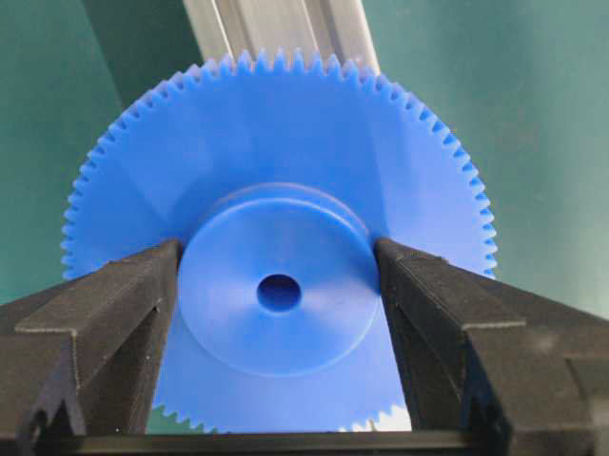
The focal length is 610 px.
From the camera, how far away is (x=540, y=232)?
0.23m

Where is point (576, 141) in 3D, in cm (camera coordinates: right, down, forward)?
(10.2, -3.0, 21.8)

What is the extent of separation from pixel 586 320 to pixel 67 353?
0.272ft

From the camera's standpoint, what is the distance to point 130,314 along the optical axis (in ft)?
0.40

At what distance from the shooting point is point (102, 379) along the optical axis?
12.6 cm

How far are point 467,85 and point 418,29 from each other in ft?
0.09

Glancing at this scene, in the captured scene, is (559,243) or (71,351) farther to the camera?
(559,243)

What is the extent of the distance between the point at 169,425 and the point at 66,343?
20.3 centimetres

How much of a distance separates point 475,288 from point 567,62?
0.13 meters

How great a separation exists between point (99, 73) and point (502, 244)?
0.542ft

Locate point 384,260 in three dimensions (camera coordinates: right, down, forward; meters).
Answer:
(0.023, 0.009, 0.151)

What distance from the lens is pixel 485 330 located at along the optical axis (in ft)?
0.32

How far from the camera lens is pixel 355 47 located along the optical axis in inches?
7.66

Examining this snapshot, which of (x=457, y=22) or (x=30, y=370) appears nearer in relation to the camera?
(x=30, y=370)

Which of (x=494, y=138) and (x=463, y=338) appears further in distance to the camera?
(x=494, y=138)

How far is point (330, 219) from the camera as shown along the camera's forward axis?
135mm

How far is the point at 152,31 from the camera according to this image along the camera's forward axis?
0.706ft

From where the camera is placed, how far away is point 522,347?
0.09 metres

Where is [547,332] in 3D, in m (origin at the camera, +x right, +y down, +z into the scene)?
(0.040, 0.017, 0.095)

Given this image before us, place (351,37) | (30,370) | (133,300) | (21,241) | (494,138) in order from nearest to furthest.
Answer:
1. (30,370)
2. (133,300)
3. (351,37)
4. (494,138)
5. (21,241)

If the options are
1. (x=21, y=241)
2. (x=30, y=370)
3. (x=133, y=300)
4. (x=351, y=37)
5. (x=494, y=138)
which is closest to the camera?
(x=30, y=370)

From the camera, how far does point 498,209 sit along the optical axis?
229 millimetres

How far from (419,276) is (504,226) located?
118 millimetres
